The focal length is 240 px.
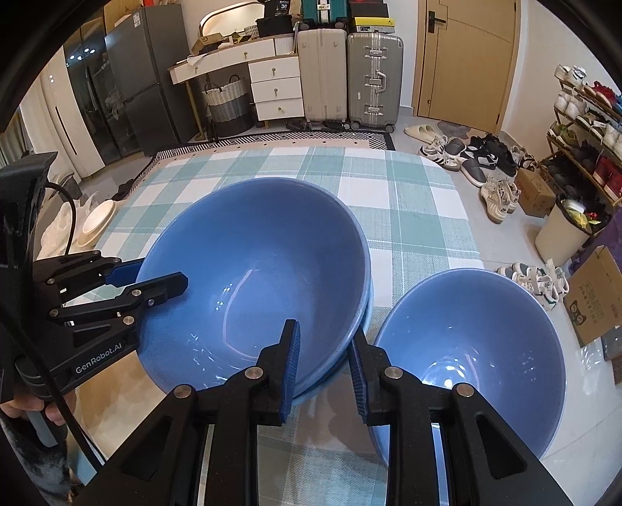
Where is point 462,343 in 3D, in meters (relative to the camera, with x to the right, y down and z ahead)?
(0.138, 0.073, 0.198)

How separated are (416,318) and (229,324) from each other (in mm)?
162

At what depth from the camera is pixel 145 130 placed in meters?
1.549

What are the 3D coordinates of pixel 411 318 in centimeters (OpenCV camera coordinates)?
(6.8, 3.7, 17.1)

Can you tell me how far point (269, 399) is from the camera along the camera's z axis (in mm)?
68

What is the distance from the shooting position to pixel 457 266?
0.950 feet

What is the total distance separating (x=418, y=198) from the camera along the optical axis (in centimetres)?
37.0

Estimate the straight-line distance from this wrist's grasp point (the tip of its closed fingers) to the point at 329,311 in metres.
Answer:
0.041

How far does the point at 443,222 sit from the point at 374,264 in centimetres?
14.7

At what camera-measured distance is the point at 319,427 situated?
0.635 feet

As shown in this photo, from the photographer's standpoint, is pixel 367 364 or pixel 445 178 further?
pixel 445 178

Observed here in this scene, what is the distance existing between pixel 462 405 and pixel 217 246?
0.222 m

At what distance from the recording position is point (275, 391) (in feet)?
0.229

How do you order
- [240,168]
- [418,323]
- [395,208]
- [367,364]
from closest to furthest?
1. [367,364]
2. [418,323]
3. [395,208]
4. [240,168]

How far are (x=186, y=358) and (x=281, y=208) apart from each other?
0.148 meters

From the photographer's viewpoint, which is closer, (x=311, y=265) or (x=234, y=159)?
(x=311, y=265)

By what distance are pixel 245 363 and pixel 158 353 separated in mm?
73

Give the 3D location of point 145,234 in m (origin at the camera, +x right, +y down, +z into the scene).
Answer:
(-0.341, -0.068, 0.366)

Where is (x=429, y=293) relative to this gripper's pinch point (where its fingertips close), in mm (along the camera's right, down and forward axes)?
(84, -18, 46)

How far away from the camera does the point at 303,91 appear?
4.601 ft

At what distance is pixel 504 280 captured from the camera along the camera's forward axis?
16.8 centimetres

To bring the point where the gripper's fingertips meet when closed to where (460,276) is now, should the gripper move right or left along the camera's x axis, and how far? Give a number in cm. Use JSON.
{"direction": "right", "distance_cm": 11.5}

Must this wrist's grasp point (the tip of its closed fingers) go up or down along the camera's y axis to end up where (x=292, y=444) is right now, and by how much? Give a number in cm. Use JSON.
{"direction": "down", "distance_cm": 13.2}

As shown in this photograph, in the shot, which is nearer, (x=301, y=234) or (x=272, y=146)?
(x=301, y=234)

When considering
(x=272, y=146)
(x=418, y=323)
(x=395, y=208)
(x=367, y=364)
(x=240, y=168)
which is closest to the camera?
(x=367, y=364)

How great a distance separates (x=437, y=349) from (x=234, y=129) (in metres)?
2.164

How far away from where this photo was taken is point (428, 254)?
30.4 centimetres
